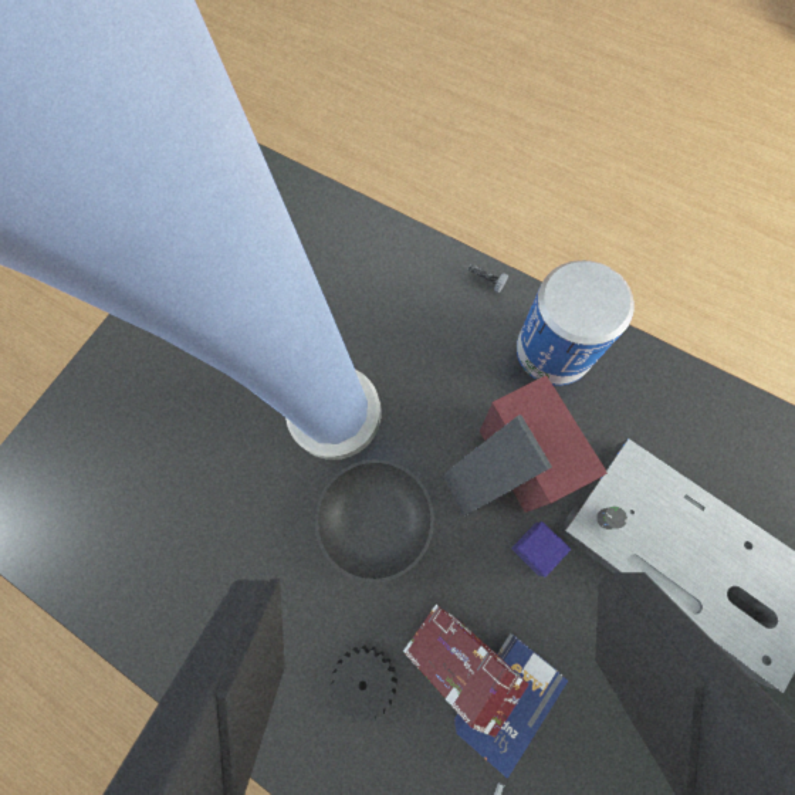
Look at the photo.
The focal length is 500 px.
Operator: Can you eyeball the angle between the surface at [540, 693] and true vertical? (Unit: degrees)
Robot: 90
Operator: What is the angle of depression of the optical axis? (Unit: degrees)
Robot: 73
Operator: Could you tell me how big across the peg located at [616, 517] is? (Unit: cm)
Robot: 2
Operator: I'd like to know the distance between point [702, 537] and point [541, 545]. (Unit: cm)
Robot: 13
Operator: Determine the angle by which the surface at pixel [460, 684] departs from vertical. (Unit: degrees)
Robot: 51
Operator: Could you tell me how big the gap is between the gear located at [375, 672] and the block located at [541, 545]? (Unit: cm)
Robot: 14
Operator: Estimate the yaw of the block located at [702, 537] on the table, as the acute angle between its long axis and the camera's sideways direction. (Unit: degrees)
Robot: 38
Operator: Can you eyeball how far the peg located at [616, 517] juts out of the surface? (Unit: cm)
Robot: 2
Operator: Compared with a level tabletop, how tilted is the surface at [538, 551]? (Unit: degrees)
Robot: 0
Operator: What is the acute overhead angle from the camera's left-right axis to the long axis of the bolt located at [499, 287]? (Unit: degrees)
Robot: 32
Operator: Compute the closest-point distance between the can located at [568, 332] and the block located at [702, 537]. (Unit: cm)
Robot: 7
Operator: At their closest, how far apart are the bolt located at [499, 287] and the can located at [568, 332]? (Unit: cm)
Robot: 4
